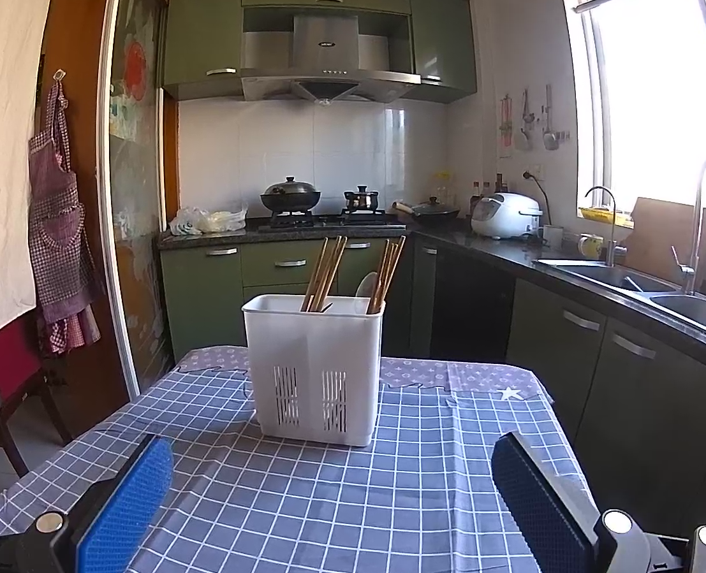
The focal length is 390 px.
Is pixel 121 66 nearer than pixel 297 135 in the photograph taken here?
Yes

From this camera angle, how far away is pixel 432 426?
0.456 metres

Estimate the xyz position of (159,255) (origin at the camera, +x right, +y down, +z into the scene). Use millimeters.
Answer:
(-977, -176, 1832)

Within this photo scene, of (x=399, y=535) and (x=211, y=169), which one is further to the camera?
(x=211, y=169)

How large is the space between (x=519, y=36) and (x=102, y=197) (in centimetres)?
210.6

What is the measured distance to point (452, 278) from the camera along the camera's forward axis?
1595 millimetres

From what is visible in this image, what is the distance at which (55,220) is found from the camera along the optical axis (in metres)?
1.051

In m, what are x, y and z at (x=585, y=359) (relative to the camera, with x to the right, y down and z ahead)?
(0.585, 0.165, 0.846)

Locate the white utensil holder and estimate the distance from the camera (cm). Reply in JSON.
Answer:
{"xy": [315, 368], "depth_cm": 39.5}

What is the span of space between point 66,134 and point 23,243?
41.7cm

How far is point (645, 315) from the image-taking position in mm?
655

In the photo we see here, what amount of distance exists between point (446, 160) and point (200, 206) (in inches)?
63.37

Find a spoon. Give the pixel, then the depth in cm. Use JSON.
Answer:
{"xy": [367, 285], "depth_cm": 43.1}

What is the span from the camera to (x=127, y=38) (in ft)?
3.992

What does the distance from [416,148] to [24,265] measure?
2266 millimetres

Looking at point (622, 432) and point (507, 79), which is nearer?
point (622, 432)

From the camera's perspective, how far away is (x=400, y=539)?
0.925 feet

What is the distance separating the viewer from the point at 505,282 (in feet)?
3.998

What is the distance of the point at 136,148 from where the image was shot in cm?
149.1
